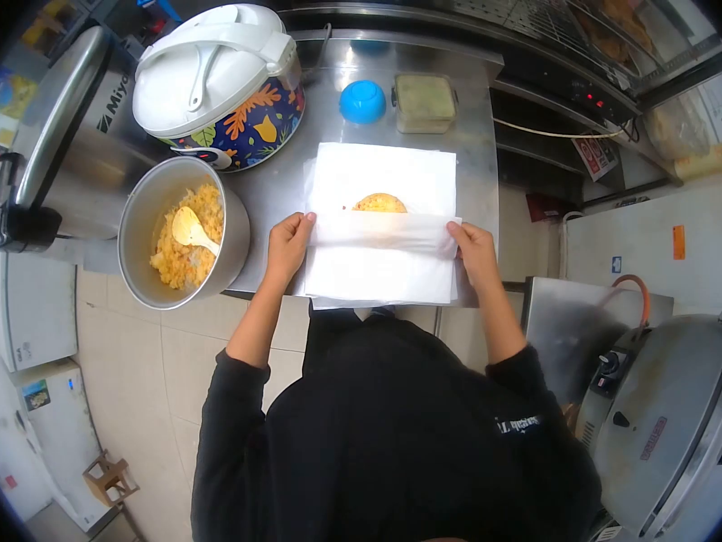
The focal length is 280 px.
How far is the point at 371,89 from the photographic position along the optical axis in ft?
1.367

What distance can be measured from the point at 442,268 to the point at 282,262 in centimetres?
26.3

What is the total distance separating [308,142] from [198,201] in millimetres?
242

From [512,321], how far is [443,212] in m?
0.215

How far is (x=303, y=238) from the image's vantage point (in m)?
0.407

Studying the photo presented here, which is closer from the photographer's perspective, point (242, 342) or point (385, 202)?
point (242, 342)

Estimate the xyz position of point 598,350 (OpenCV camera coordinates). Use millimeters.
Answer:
(594, 198, 482)

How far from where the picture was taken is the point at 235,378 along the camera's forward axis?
35.2 cm

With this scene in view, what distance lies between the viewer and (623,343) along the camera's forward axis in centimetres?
38.5

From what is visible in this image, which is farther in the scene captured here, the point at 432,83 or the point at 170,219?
the point at 170,219

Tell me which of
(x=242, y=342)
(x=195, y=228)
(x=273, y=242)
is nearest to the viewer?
(x=242, y=342)

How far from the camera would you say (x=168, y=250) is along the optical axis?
1.435 ft

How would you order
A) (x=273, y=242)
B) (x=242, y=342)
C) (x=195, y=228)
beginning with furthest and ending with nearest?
(x=195, y=228) > (x=273, y=242) > (x=242, y=342)

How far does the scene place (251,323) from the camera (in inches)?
14.37

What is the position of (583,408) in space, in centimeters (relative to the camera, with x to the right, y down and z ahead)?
(49.2, 30.3, 40.8)

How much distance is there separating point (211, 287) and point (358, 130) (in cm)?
38.9

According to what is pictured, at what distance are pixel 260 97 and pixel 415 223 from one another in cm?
29.6

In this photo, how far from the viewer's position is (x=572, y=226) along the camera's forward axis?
3.717 ft

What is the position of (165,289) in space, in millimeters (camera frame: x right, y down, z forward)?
(-366, 33, 425)

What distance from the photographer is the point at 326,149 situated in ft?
1.511

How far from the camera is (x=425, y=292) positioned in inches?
18.25

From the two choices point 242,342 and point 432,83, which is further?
point 432,83

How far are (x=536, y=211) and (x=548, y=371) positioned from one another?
3.816 feet
